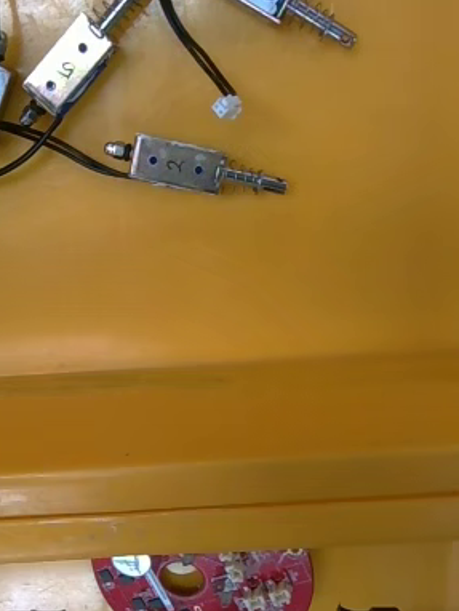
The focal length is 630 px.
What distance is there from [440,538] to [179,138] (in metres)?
0.153

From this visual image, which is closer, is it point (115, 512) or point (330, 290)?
point (115, 512)

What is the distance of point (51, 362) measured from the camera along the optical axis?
23.6 cm

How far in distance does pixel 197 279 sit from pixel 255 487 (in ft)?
0.267

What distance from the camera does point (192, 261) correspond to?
22.8 cm

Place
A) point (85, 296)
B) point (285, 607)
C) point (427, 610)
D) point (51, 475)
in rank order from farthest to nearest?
1. point (427, 610)
2. point (285, 607)
3. point (85, 296)
4. point (51, 475)

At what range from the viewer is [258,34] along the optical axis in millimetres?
209

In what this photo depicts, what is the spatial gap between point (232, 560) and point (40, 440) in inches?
3.80

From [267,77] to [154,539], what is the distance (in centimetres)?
15.3

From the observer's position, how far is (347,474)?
0.181m

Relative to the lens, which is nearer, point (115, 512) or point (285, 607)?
point (115, 512)

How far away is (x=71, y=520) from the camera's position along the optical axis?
0.182 metres

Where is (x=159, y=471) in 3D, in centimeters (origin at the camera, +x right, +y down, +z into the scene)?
(-2.0, 4.8, 17.9)

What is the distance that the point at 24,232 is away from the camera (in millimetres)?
223

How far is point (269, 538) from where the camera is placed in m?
0.186

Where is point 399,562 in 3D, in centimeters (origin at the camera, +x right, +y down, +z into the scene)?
(7.2, 11.0, 26.5)

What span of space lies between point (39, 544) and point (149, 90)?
0.149 meters

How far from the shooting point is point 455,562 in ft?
0.874

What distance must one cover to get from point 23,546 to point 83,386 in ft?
0.208

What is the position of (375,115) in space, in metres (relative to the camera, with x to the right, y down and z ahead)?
(0.049, -0.064, 0.217)

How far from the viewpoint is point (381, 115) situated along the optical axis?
21.7 centimetres

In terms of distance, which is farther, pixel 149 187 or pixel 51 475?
pixel 149 187

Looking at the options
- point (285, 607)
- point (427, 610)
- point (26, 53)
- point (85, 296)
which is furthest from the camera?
point (427, 610)
